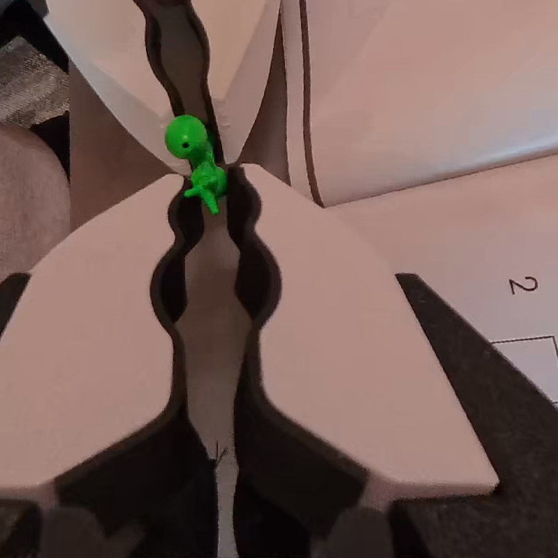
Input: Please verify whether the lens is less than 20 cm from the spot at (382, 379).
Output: yes
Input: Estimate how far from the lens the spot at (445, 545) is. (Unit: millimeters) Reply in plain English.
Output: The distance between the lens and the spot at (445, 545) is 63 mm.
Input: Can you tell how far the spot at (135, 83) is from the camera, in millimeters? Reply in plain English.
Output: The distance from the camera to the spot at (135, 83) is 138 mm.
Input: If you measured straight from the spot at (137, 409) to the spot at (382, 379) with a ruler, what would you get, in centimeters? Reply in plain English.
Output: The 3D distance between the spot at (137, 409) and the spot at (382, 379) comes to 3.3 cm.
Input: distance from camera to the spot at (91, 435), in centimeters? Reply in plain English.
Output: Relative to the camera, the spot at (91, 435) sits at a depth of 6.9 cm.
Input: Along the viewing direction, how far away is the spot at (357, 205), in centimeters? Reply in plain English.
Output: The distance between the lens and the spot at (357, 205) is 15.9 cm.
